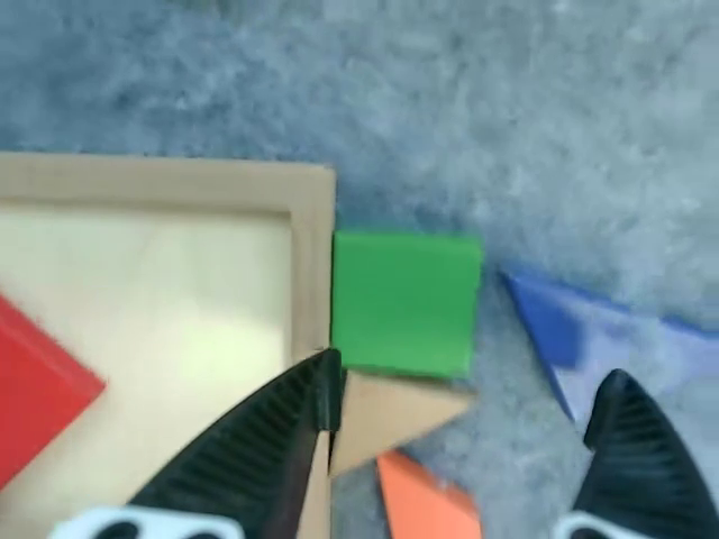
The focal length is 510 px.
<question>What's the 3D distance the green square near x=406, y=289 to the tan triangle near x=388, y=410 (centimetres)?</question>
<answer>3.4 centimetres</answer>
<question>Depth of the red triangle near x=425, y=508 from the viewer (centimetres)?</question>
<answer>13.9 centimetres</answer>
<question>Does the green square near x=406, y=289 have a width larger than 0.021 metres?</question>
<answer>yep</answer>
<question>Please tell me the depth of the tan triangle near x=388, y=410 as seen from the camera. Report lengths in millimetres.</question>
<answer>132 millimetres</answer>
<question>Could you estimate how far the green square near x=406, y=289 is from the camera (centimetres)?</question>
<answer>12.1 centimetres</answer>
